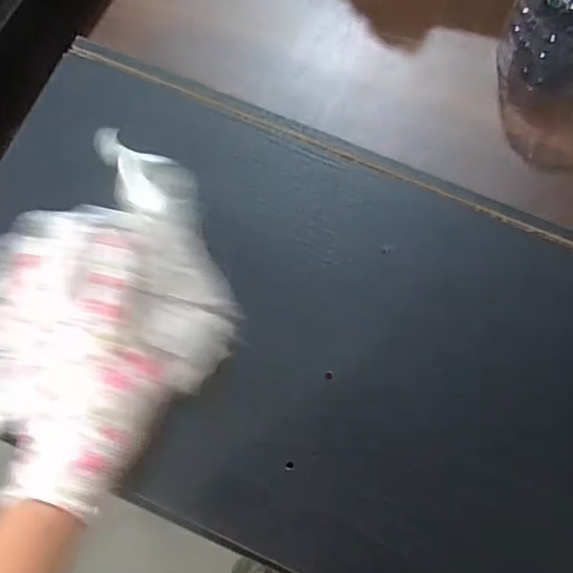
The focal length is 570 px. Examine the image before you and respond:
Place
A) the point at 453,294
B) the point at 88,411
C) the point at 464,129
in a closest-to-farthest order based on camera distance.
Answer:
the point at 88,411 < the point at 453,294 < the point at 464,129

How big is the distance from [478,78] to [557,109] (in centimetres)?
8.1

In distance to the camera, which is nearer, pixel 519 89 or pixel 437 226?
pixel 437 226

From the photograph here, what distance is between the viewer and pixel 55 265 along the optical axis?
0.380m

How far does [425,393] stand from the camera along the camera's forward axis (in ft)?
1.318

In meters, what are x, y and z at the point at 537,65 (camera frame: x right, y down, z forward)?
(0.224, -0.198, 0.511)

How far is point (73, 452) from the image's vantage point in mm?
337

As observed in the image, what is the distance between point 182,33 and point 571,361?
17.55 inches

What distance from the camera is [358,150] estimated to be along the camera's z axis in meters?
0.429

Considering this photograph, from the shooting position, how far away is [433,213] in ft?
1.355

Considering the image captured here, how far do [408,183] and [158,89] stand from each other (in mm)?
205

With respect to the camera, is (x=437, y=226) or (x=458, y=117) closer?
(x=437, y=226)

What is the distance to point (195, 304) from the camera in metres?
0.367

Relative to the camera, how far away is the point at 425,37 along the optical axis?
0.546m

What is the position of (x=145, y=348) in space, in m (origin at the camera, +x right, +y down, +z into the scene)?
(-0.089, 0.039, 0.365)

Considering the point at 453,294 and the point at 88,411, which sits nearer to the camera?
the point at 88,411

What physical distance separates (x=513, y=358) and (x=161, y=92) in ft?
1.082

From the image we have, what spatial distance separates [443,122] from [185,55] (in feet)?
0.804

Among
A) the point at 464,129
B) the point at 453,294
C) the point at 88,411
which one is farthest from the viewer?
the point at 464,129

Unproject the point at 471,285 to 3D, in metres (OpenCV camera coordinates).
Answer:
(0.133, -0.001, 0.406)

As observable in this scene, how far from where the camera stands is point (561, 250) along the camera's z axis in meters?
0.405

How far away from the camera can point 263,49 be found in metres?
0.546

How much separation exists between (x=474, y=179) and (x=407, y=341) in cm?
18.6
